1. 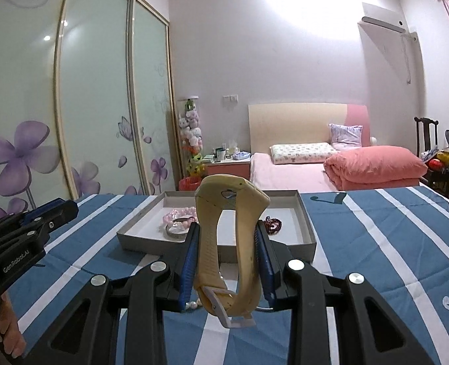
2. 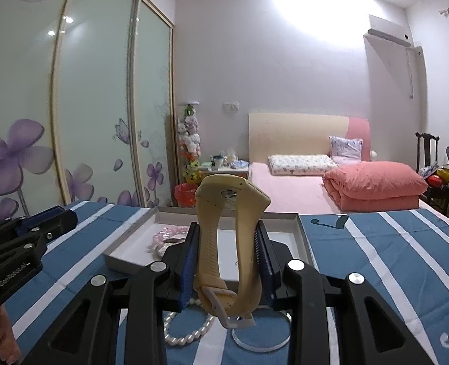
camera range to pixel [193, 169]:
7.2 ft
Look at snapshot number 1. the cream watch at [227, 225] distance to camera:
1.3 ft
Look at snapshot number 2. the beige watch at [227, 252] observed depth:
1.1 ft
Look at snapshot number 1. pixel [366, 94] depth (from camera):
6.2 ft
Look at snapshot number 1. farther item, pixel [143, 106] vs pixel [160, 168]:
pixel [160, 168]
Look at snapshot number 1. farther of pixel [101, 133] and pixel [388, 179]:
pixel [101, 133]
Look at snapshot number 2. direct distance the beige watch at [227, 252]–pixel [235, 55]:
7.5 ft
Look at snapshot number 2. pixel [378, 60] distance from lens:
5.6 ft
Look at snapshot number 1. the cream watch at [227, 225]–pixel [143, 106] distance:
5.4 ft
